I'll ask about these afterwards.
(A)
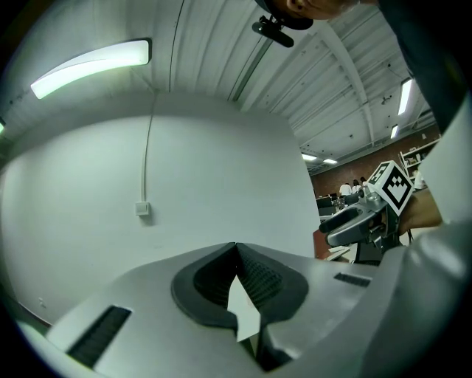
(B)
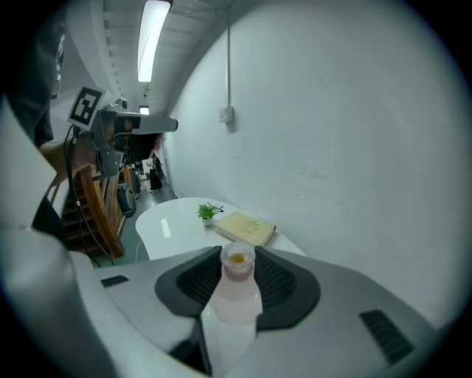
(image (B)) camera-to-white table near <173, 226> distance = 20.4 in.
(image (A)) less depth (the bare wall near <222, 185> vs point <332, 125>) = The bare wall near <222, 185>.
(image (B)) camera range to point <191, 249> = 15.3 in.
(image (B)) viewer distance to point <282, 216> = 18.7 in.
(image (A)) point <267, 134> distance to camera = 51.4 in.
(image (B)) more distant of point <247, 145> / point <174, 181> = Point <174, 181>.
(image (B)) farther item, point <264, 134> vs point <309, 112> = Point <264, 134>.
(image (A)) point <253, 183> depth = 40.4 in.
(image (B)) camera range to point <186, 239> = 17.2 in.
